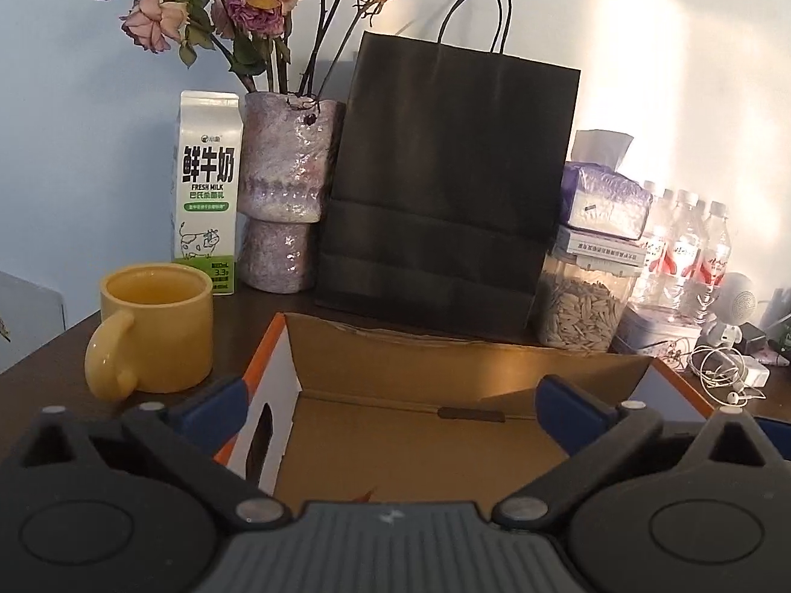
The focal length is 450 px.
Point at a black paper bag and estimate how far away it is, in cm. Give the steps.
Position in the image: (444, 210)
Edge pixels: (343, 131), (561, 175)
Span in the image = sqrt((561 - 343)^2 + (175 - 131)^2) = 222 px
Real span ≈ 24.9 cm
Depth = focal length * real span / span in the image = 450 * 24.9 / 222 = 50.5 cm
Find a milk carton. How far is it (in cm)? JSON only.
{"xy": [209, 122], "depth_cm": 44.4}
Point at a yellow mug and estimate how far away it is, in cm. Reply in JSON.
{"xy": [152, 338], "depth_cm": 29.1}
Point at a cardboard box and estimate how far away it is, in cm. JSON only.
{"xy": [353, 414], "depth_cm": 33.5}
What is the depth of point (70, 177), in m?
0.655
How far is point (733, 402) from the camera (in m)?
0.413
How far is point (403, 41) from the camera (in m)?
0.466
